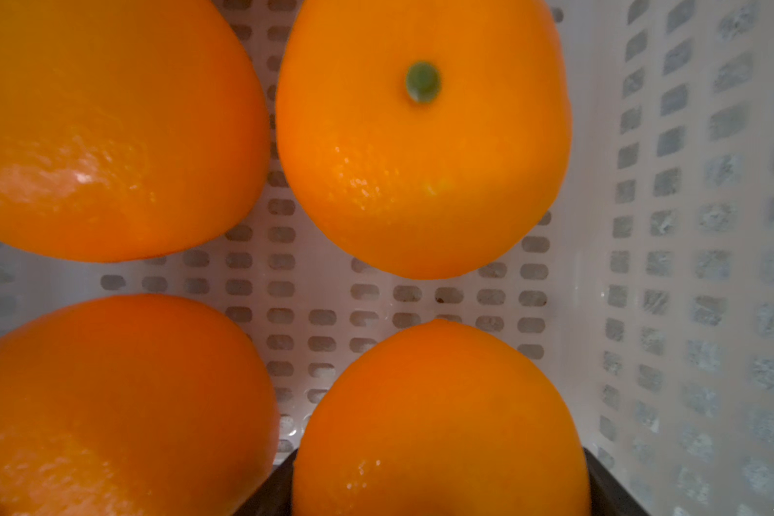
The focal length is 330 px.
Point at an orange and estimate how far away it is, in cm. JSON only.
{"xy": [440, 449], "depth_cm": 6.5}
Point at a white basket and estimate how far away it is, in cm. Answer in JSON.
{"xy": [707, 292], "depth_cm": 8.1}
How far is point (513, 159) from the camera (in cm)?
6.7
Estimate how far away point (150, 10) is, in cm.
7.1
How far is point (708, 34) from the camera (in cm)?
8.1
